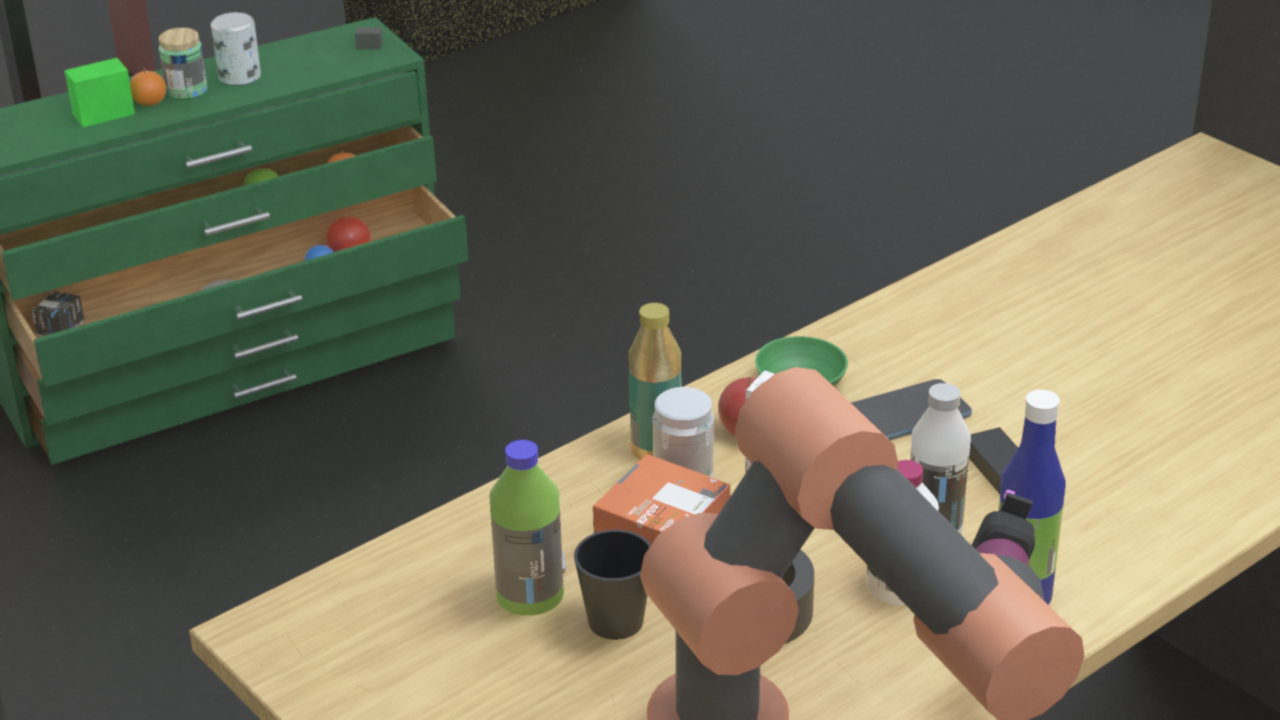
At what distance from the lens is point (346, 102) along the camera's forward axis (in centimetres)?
372.5

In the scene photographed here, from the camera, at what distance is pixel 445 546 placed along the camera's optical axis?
2.13 m

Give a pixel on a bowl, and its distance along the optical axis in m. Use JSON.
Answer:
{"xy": [803, 357], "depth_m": 2.386}

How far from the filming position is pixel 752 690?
183.9 cm

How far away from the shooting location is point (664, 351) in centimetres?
217.6

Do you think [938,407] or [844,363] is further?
[844,363]

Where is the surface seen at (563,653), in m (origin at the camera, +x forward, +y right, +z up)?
(1.996, -0.073, -0.278)

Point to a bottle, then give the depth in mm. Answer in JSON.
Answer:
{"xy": [526, 534], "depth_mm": 1986}

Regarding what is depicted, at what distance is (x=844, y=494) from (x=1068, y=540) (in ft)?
1.58

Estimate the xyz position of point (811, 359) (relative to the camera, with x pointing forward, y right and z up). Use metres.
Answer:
(2.384, 0.194, 0.001)

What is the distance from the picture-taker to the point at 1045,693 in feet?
5.64

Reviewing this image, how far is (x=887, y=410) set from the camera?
230.4cm

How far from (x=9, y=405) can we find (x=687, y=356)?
123.7 cm

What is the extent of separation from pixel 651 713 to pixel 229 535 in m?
1.80

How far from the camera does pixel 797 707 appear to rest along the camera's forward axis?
1.93 metres

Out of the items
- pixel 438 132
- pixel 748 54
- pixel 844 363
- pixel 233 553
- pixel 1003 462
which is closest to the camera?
pixel 1003 462

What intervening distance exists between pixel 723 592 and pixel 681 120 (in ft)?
10.19

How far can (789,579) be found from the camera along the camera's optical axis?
2.04 meters
